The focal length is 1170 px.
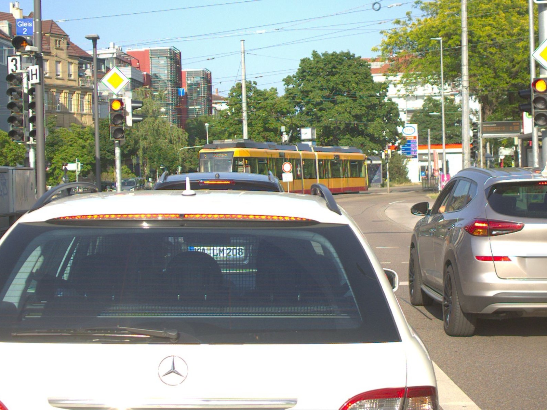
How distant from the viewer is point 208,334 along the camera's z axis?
11.3 ft

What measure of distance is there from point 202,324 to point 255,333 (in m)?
0.16

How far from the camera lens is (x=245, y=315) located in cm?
349

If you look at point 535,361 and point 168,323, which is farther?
point 535,361

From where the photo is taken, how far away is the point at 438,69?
224 ft

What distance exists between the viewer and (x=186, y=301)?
3.61 meters

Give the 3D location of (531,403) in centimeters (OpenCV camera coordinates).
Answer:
(180, 138, 821)

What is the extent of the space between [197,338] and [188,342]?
0.05m

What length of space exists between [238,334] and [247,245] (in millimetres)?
310

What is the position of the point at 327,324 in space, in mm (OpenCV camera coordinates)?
(166, 365, 3611)

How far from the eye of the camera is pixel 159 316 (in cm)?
351

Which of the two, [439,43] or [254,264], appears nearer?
[254,264]

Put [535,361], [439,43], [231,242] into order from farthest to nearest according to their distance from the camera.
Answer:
1. [439,43]
2. [535,361]
3. [231,242]

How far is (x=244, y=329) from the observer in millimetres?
3582

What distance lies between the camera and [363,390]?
134 inches

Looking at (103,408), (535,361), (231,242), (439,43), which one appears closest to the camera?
(103,408)

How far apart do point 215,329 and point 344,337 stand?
45 centimetres

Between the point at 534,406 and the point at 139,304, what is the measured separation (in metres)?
5.13

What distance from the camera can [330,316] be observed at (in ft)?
13.0

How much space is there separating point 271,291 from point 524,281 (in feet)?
24.0

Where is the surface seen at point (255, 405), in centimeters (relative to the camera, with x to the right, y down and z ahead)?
(-5, 58, 345)

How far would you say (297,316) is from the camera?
3.44 m

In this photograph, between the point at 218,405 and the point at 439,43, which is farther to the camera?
the point at 439,43
